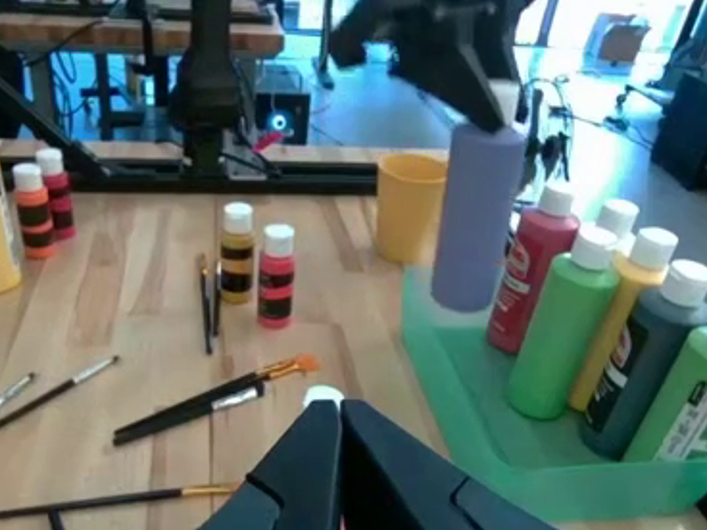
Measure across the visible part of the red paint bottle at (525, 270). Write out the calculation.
Actual span ≈ 15.8 cm
Endpoints: (490, 341), (567, 186)
Span in pixels = √((567 - 490)² + (341 - 186)²) = 173 px
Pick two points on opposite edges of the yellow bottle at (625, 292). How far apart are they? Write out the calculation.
Actual span ≈ 11.6 cm
Endpoints: (582, 365), (664, 228)
Span in pixels = √((664 - 582)² + (365 - 228)²) = 160 px
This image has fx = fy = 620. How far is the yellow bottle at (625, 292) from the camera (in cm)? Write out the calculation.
Depth = focal length × actual span / span in pixels = 620 × 11.6 / 160 = 45.0 cm
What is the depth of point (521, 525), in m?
0.06
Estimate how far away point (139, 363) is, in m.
0.54
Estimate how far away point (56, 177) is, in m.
0.66
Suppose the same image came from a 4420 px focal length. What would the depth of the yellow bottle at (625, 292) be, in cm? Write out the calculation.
Depth = focal length × actual span / span in pixels = 4420 × 11.6 / 160 = 320.4 cm
